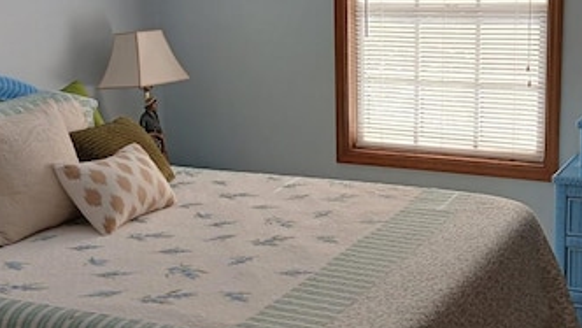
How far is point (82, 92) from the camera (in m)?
3.729
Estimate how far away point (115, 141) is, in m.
3.260
